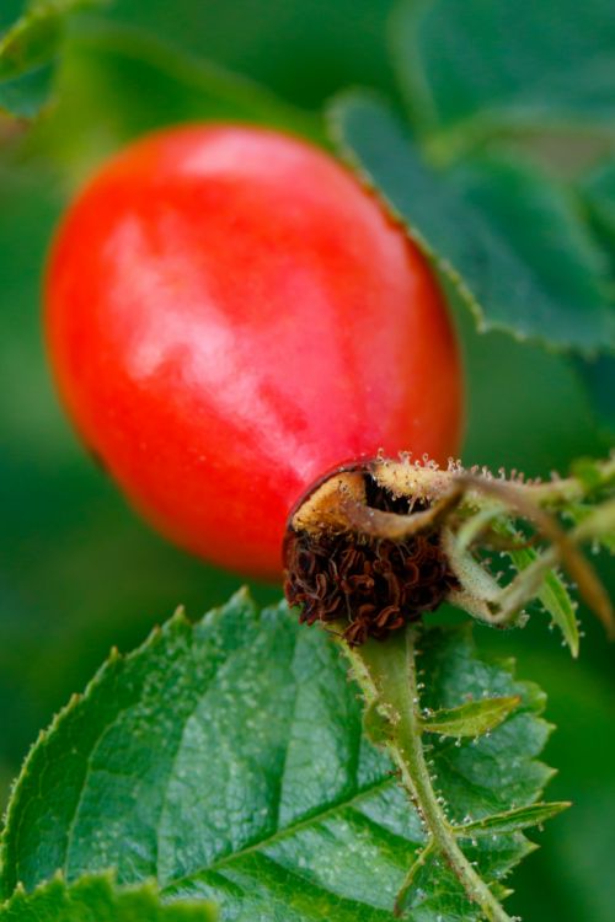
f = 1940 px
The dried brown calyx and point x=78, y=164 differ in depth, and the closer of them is the dried brown calyx.
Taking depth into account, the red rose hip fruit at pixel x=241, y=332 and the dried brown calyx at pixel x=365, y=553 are 10 millimetres apart.
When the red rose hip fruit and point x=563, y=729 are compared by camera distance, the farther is point x=563, y=729.
